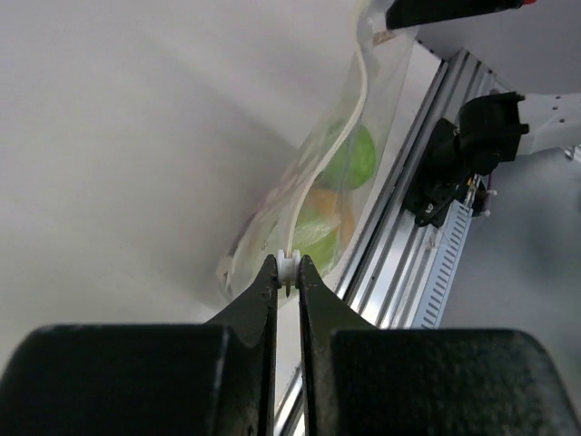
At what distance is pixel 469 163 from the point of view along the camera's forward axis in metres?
0.483

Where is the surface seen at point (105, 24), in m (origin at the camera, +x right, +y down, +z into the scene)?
(-0.241, -0.253, 0.451)

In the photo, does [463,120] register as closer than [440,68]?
Yes

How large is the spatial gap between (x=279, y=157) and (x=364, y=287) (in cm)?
20.5

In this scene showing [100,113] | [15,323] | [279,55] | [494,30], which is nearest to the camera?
[15,323]

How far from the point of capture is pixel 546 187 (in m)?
0.653

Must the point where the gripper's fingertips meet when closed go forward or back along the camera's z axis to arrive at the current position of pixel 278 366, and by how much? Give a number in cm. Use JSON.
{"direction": "back", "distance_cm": 7.8}

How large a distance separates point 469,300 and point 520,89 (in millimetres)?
477

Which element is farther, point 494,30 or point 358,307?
point 494,30

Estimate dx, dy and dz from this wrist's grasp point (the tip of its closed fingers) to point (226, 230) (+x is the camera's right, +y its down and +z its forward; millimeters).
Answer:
(-78, -7, 273)

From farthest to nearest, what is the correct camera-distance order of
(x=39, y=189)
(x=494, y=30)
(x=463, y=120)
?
(x=494, y=30) → (x=463, y=120) → (x=39, y=189)

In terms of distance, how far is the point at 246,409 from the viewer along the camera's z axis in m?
0.052

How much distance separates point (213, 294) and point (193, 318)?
1.28 inches

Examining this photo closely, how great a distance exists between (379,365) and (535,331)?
638 millimetres

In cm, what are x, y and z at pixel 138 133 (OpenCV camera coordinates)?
(-18.6, -10.4, 42.2)

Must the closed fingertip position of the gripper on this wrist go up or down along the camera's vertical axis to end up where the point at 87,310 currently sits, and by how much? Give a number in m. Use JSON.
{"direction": "down", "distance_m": 0.071}

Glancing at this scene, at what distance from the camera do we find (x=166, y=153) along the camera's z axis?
42.7 cm

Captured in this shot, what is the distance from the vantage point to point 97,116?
1.351ft

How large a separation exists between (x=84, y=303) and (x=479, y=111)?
512 millimetres

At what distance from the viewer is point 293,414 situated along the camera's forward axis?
0.069 m

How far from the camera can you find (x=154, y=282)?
0.378 m

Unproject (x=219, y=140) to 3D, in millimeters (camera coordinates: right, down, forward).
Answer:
(-96, -104, 456)

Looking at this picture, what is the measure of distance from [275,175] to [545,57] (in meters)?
0.574

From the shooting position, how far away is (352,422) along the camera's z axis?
29 millimetres

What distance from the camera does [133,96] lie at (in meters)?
0.434

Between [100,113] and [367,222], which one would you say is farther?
[367,222]

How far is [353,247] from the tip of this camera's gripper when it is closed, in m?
0.335
